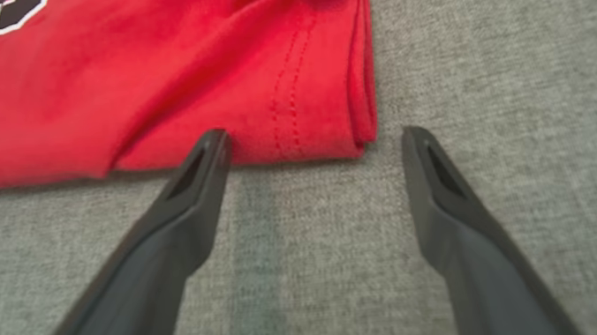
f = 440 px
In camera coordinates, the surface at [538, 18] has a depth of 9.3 centimetres.
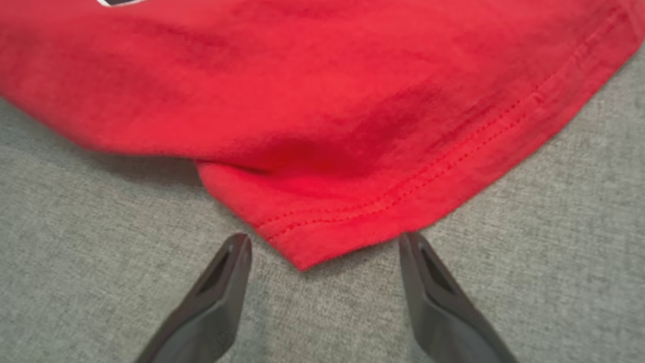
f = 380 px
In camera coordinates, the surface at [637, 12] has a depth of 14.0 centimetres.
